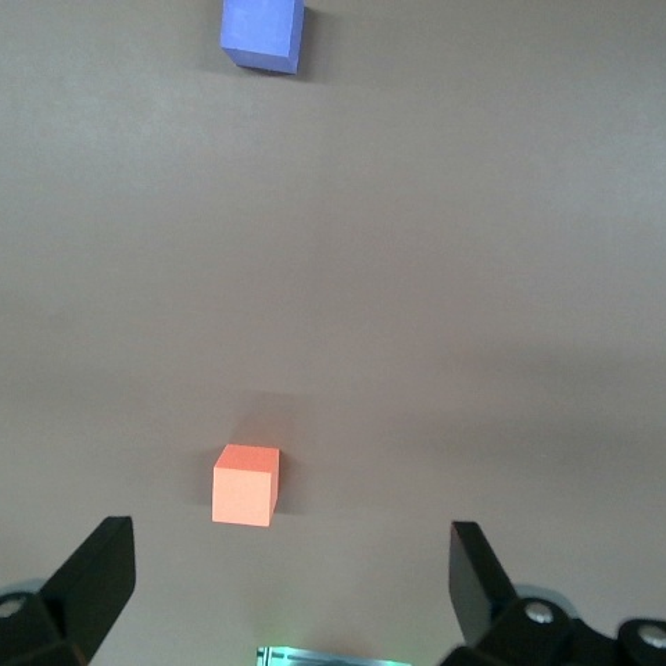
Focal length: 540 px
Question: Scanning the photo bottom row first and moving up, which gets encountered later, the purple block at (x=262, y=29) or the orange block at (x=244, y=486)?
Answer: The purple block

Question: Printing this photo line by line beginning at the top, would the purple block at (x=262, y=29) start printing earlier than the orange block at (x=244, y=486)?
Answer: Yes

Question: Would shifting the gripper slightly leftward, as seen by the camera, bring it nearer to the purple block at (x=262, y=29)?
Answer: Yes

